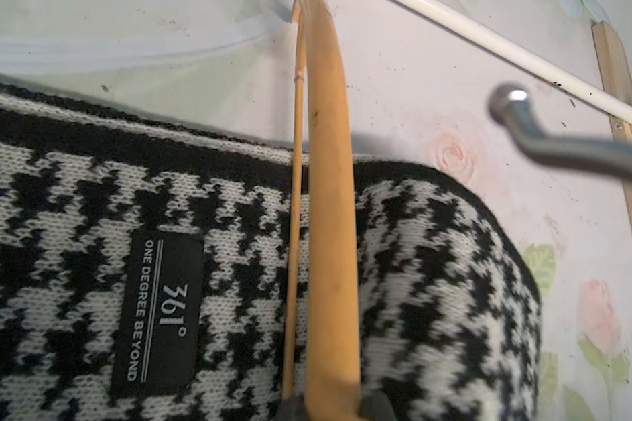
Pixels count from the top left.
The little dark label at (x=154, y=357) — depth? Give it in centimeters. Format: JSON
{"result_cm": 16.4}
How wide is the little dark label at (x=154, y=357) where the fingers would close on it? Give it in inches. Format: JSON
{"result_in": 1.1}
